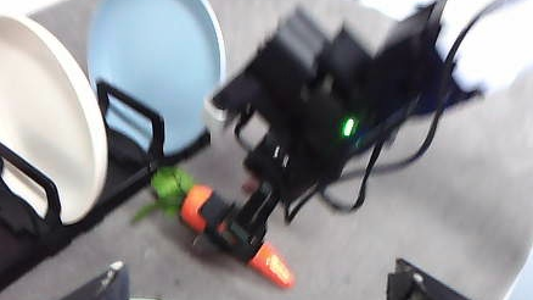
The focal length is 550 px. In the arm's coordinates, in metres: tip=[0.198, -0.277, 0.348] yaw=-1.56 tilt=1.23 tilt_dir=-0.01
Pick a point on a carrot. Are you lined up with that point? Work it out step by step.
Carrot: at (270, 267)
Spot straight below the gripper: below the image
Offset right in the image ~ 0.025 m
Offset up in the image ~ 0.268 m
Image right, in the arm's axes = (cos(yaw), sin(yaw)) = (cos(-1.56), sin(-1.56)) = (0.011, -1.000)
Image up, in the arm's axes = (-sin(yaw), cos(yaw)) = (1.000, 0.011)
Move = offset right * image right + offset up * image up = 0.025 * (0.011, -1.000) + 0.268 * (1.000, 0.011) = (0.268, -0.022) m
New position = tip + move = (0.198, -0.277) + (0.268, -0.022) = (0.466, -0.299) m
Length of the move = sqrt(0.268**2 + (-0.022)**2) = 0.269 m
Lined up (within 0.02 m)? 0.269 >= 0.02, so no
